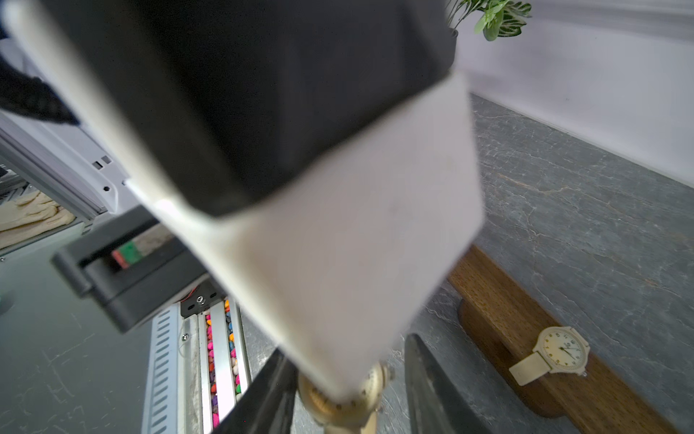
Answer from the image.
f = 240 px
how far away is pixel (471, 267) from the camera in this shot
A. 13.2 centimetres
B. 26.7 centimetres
B
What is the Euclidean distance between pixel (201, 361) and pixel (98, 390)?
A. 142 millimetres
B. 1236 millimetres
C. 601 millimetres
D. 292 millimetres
A
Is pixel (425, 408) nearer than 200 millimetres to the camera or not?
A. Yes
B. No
A
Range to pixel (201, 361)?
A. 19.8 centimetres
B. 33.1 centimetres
B
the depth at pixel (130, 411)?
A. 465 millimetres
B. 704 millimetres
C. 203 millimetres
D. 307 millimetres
D
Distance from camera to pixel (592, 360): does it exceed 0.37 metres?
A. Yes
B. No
B
